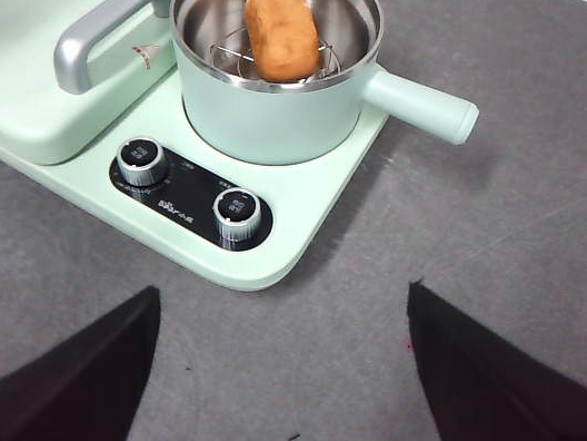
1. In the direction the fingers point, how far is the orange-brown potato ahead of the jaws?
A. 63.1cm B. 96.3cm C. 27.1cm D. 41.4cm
C. 27.1cm
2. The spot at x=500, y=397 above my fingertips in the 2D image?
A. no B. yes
A. no
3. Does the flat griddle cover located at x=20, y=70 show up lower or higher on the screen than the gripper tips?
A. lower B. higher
B. higher
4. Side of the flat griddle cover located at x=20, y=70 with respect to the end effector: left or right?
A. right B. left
B. left
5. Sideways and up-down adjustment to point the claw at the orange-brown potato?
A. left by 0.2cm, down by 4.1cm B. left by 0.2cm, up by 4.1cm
B. left by 0.2cm, up by 4.1cm
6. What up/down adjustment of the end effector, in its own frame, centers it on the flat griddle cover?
Up by 1.1cm.
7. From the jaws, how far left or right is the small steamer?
Left by 1.0cm.
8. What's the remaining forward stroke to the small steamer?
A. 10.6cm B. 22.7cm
B. 22.7cm
